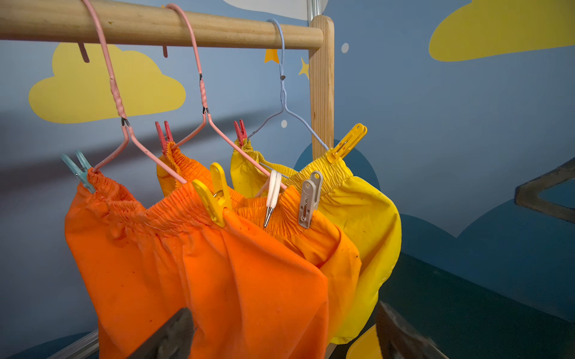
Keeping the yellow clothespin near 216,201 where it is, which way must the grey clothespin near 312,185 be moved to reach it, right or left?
Left
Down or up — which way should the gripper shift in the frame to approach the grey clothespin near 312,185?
Up
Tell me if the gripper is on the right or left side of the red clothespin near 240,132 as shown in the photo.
Right
